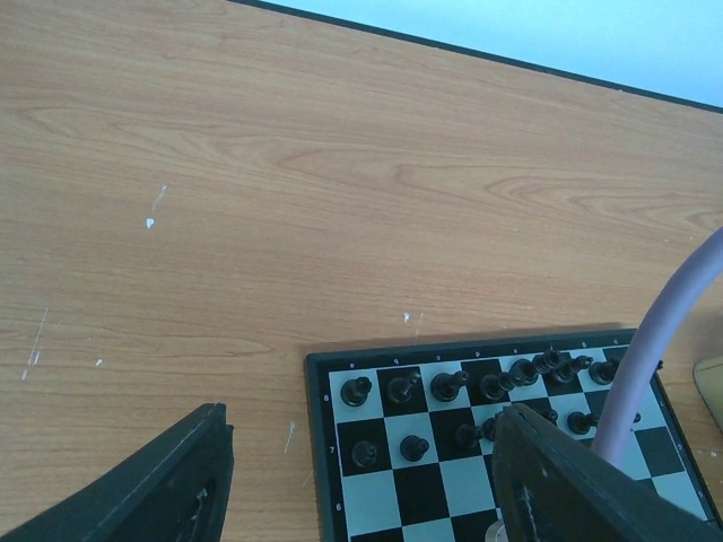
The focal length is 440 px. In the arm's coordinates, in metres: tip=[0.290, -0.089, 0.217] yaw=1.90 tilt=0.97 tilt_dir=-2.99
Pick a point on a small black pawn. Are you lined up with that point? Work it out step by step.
Small black pawn: pixel (445, 384)
Spot straight below the gripper: (282, 489)
Offset right in the image ≈ 0.100 m
Offset up in the image ≈ 0.063 m
Image right, in the arm's axes = (cos(yaw), sin(yaw)) = (cos(1.90), sin(1.90)) = (-0.323, 0.946)
Image up, in the arm's axes = (-sin(yaw), cos(yaw)) = (-0.946, -0.323)
Move = offset right · image right + offset up · image up = 0.100 · (-0.323, 0.946) + 0.063 · (-0.946, -0.323) = (-0.092, 0.074) m
Target = tip + move = (0.290, -0.089) + (-0.092, 0.074) = (0.198, -0.015) m
Distance to move = √((-0.092)² + 0.074²) = 0.118 m
Lined up (within 0.02 m)? 0.118 ≥ 0.02, so no
